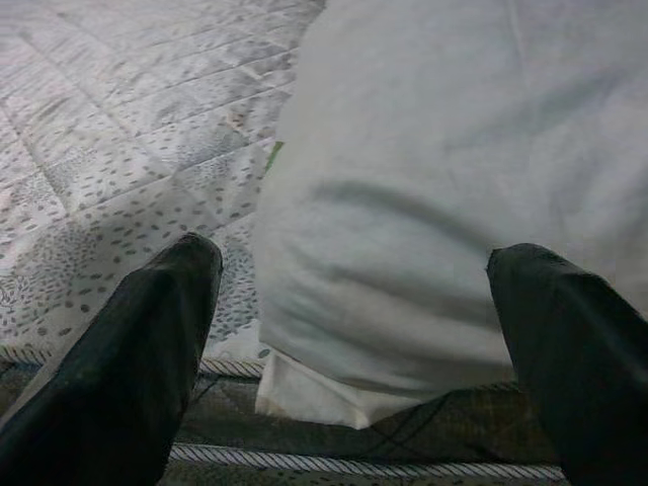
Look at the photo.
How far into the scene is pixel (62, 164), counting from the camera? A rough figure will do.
44 cm.
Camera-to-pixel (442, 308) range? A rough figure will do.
18 cm.
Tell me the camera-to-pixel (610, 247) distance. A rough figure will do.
14 cm.
